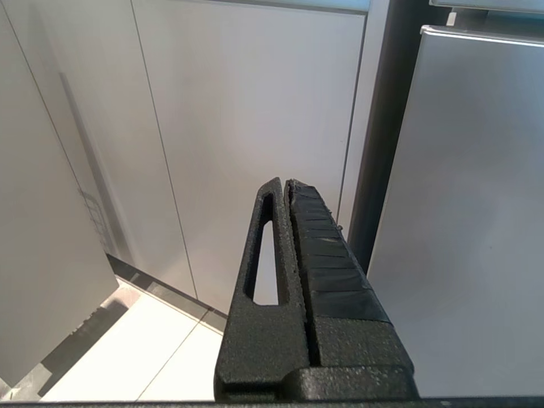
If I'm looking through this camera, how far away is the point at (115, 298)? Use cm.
97.9
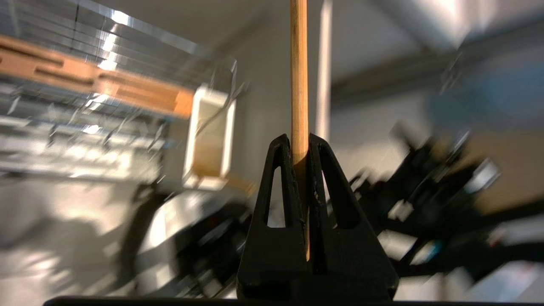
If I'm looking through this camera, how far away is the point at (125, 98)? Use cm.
43.6
